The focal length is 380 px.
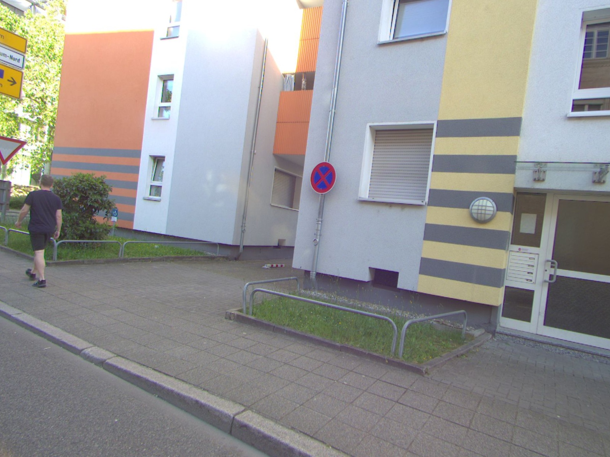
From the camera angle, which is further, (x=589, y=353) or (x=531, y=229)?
(x=531, y=229)

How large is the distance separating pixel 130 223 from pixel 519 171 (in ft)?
42.7

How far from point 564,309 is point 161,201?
1222 centimetres

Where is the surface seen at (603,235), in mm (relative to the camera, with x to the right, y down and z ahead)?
(5630, 116, 6790)

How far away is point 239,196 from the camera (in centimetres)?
1203

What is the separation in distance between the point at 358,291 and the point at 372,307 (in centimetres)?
52

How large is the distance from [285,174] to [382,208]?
867 cm

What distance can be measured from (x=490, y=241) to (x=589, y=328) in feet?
5.93

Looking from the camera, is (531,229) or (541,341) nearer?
(541,341)

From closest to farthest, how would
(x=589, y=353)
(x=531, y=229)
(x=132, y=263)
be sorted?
(x=589, y=353) → (x=531, y=229) → (x=132, y=263)

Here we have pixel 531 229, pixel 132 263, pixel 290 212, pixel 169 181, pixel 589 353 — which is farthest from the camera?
pixel 290 212

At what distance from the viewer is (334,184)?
276 inches

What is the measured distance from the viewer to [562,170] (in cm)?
522

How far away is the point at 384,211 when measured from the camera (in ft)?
21.7

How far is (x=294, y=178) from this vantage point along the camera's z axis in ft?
50.8

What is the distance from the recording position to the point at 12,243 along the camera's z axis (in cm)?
970

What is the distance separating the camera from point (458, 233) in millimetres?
5891

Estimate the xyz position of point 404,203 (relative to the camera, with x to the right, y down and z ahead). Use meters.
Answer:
(1.71, -0.42, 6.35)

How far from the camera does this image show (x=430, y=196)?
20.3 feet

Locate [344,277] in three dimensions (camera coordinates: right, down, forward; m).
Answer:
(0.73, 0.88, 6.95)

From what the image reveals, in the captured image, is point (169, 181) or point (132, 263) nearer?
point (132, 263)

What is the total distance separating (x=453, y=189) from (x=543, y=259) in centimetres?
171

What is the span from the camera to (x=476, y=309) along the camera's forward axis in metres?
5.83
